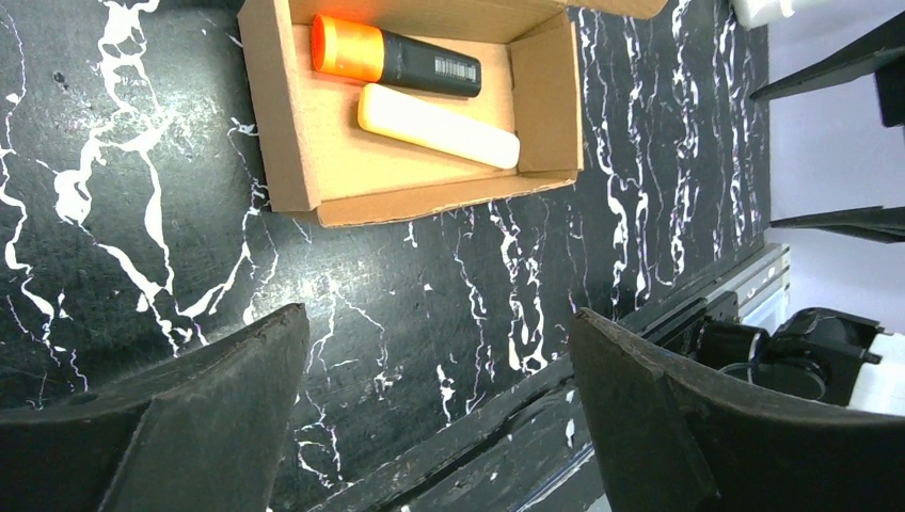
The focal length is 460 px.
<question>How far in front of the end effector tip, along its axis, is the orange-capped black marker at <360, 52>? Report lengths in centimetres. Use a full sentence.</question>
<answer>For the fingertips to be even with the orange-capped black marker at <360, 52>, the arm must advance 14.4 centimetres.</answer>
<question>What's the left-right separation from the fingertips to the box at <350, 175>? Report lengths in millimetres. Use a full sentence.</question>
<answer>Taken left-right from the claw, the box at <350, 175> is located 48 millimetres left.</answer>
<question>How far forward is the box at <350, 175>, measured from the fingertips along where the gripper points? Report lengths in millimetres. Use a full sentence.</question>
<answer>Along where the gripper points, the separation between its tips and the box at <350, 175> is 112 millimetres.</answer>
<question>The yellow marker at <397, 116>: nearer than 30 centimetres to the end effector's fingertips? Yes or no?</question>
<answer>Yes</answer>
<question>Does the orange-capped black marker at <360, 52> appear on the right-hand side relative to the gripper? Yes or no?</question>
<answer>No</answer>
